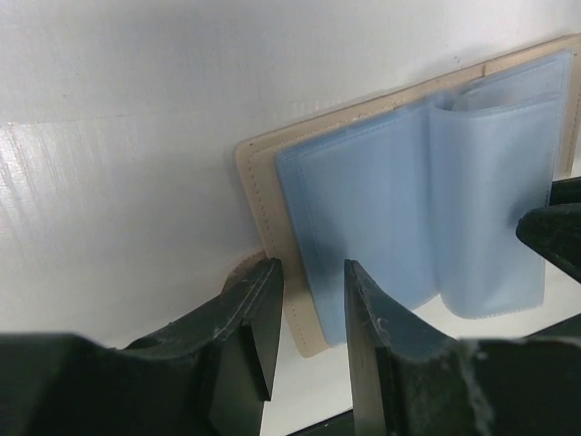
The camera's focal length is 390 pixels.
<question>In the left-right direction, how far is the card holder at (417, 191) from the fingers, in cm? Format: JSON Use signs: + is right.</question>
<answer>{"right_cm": 4.2}</answer>
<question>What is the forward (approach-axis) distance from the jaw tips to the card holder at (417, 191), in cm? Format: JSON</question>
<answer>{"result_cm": 2.8}</answer>
